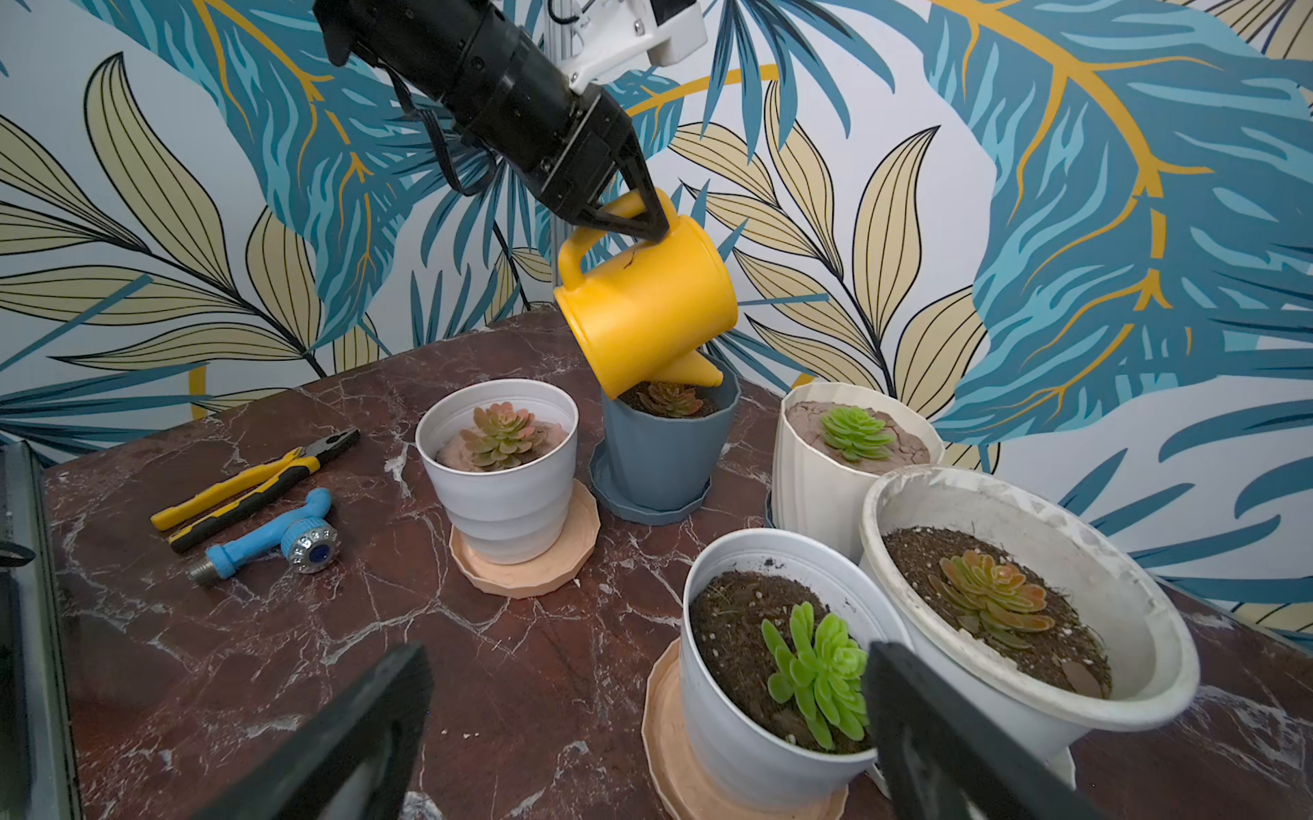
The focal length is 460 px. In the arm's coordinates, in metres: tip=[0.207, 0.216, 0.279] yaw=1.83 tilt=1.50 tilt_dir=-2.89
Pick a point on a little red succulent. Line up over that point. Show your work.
Little red succulent: pixel (667, 398)
Spot straight below the gripper: below the image
Error right in the image ≈ 0.025 m
Error up in the image ≈ 0.311 m
Image right, in the arm's axes = (cos(yaw), sin(yaw)) = (cos(1.83), sin(1.83)) = (-0.256, 0.967)
Image up, in the arm's axes = (-sin(yaw), cos(yaw)) = (-0.967, -0.256)
Move = error right * image right + error up * image up = 0.025 * (-0.256, 0.967) + 0.311 * (-0.967, -0.256) = (-0.307, -0.055) m
New position = tip + move = (0.207, 0.216) + (-0.307, -0.055) = (-0.100, 0.161) m
Length of the move = sqrt((-0.307)^2 + (-0.055)^2) = 0.312 m
Lined up to begin with (within 0.02 m)? 0.312 >= 0.02, so no
